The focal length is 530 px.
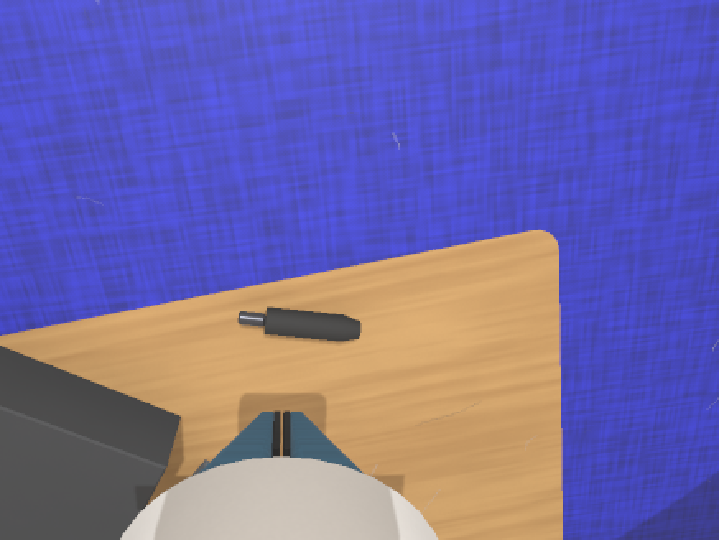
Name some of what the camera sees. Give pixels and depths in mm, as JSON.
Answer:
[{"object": "plug", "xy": [303, 323], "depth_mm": 208}]

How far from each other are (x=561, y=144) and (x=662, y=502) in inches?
7.76

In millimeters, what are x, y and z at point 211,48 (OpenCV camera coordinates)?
(-52, -77, 180)

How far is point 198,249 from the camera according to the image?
0.666ft

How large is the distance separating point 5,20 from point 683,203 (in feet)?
0.855

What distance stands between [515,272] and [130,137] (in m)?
0.161

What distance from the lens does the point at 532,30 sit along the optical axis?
0.196 metres

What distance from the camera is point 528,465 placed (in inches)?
10.35

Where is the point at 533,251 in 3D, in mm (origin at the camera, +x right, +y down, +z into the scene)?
(70, -8, 224)

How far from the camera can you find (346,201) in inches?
8.10

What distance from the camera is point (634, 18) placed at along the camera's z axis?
0.200m

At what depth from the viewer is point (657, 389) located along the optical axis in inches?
10.17

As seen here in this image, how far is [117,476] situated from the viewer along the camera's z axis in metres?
0.192

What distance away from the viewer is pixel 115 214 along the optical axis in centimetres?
19.3

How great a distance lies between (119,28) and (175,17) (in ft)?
0.064
